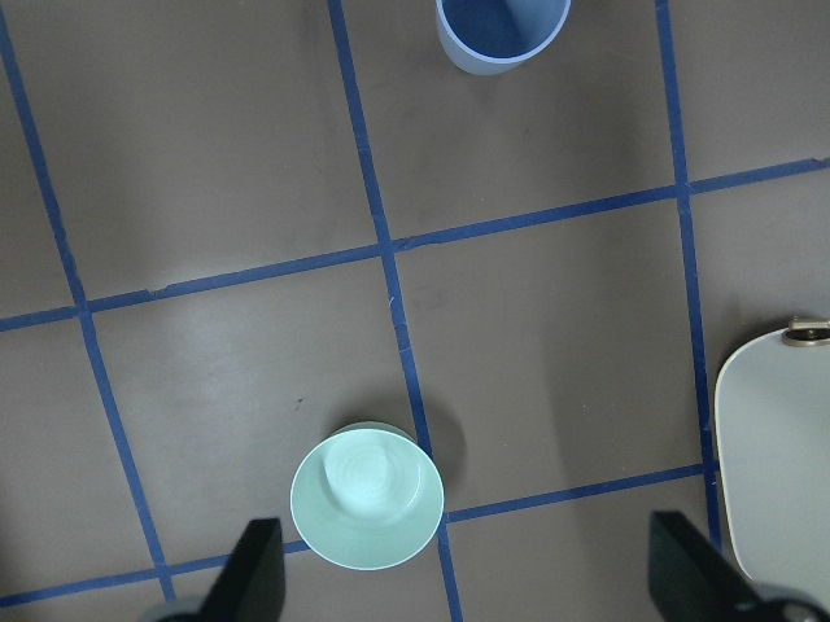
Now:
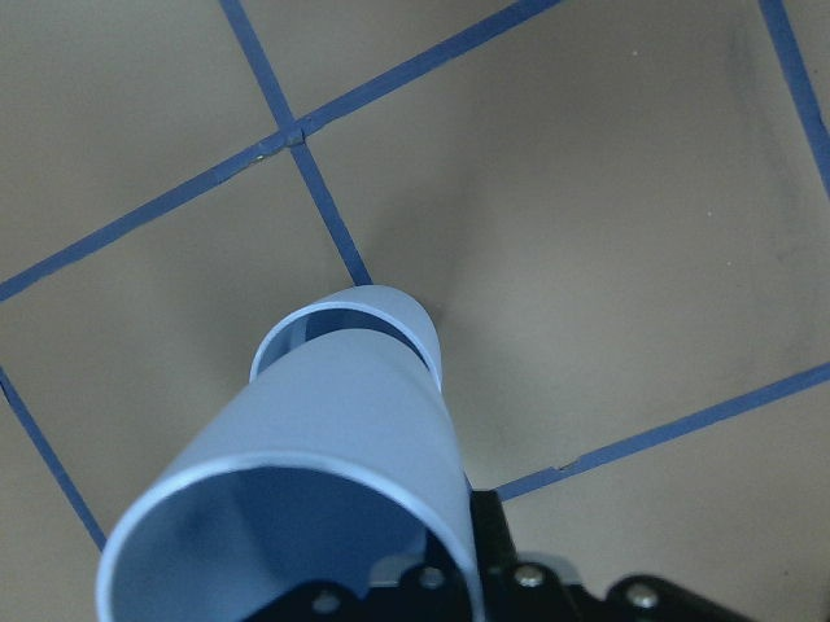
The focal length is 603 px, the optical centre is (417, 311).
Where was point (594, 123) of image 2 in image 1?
[209, 44]
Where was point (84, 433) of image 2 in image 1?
out of view
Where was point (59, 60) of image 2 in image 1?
out of view
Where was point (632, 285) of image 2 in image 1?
[220, 166]
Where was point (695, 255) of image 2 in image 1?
[265, 155]
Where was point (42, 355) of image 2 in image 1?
out of view
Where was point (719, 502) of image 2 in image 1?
[261, 338]
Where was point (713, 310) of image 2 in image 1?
[273, 196]
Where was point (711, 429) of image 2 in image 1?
[262, 283]
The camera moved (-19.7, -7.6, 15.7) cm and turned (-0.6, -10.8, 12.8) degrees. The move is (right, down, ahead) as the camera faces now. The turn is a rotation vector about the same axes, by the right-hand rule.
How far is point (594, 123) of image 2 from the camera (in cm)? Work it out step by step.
Match in image 1: (209, 44)
Lens distortion: small
With the camera's turn undone = (209, 44) rotated by (0.6, 10.8, -12.8) degrees = (277, 89)
Disparity in x = 277 - 594 = -317 px
Pixels from centre = 277 - 417 = -140 px
Depth = (focal length * move right - pixels from centre * move ahead) / disparity = (603 * (-19.7) - (-140) * 15.7) / (-317) = (-11879.1 - (-2198)) / (-317) = -9681.1 / (-317) = 30.5 cm
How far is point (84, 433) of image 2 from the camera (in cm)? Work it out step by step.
Match in image 1: out of view, so can't triangulate
Depth ~ 38.3 cm
